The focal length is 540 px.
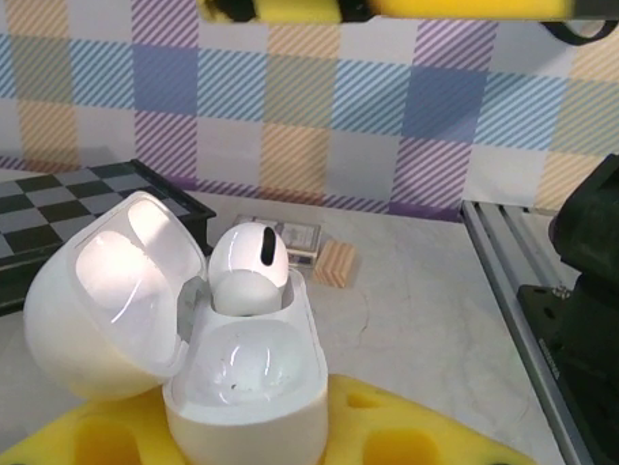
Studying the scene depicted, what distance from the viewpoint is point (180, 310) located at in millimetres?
79

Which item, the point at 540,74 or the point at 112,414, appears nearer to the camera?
the point at 112,414

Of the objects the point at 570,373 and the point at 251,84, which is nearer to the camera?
the point at 570,373

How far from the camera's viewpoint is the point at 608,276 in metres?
0.35

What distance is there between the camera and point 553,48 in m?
0.62

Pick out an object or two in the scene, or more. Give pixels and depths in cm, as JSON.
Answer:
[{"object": "white charging case", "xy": [241, 384], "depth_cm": 6.5}, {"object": "small wooden block", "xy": [336, 264], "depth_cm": 49.8}]

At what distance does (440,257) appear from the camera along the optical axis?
0.56 metres

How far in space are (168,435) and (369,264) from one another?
47.2cm

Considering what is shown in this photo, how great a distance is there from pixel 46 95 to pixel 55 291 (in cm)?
74.8

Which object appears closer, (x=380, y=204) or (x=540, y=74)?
(x=540, y=74)

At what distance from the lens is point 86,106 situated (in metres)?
0.70

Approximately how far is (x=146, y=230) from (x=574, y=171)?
0.69m

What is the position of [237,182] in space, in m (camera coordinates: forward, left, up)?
(0.726, 0.100, 0.068)

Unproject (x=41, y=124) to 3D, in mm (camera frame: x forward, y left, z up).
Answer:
(716, 380, 153)

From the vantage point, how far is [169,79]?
675mm

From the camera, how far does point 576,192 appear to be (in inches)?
14.57

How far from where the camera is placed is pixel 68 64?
67.7cm

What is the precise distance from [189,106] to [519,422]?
523 millimetres
